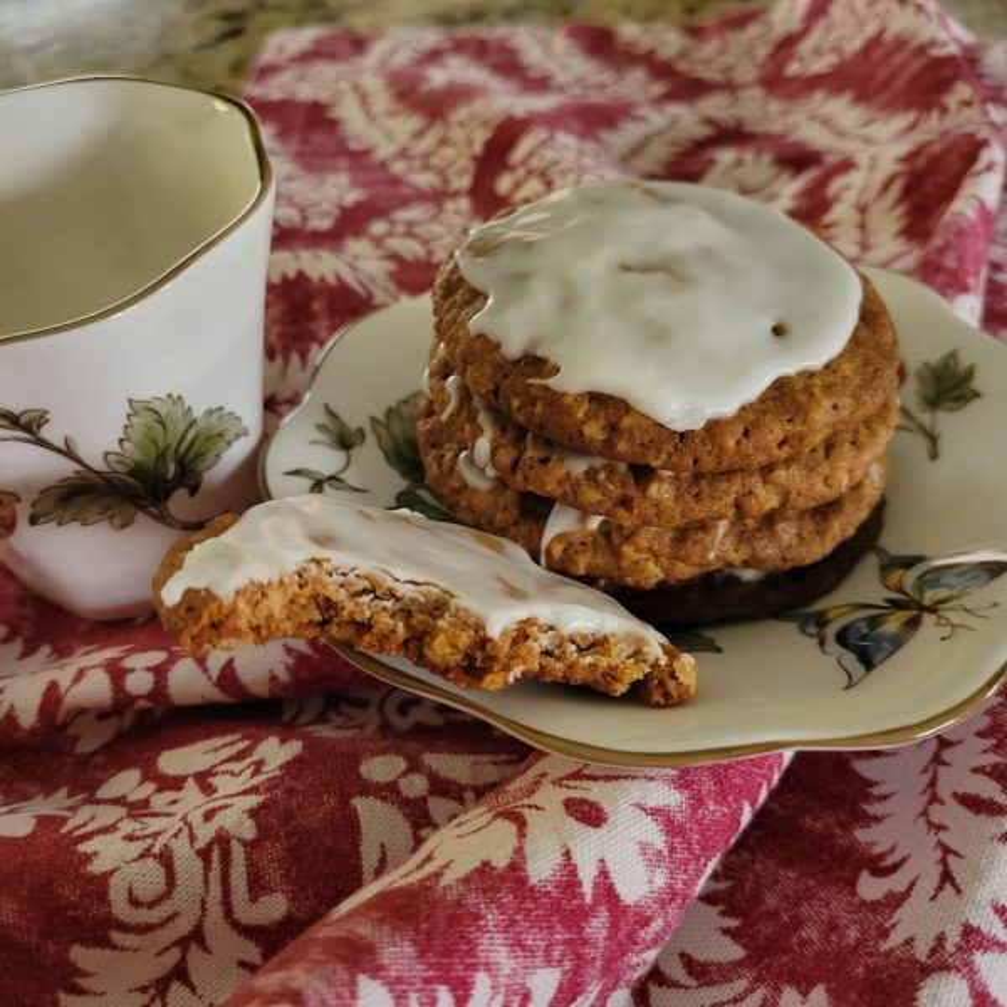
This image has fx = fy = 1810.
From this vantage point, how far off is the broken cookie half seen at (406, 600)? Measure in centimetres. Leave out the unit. 24.1
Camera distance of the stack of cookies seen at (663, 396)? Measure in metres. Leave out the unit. 0.258
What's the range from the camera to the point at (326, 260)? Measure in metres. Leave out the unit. 0.369
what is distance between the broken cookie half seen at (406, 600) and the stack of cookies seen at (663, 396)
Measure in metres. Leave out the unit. 0.048
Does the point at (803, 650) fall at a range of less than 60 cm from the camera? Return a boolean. true
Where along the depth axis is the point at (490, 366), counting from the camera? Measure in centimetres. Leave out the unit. 27.1
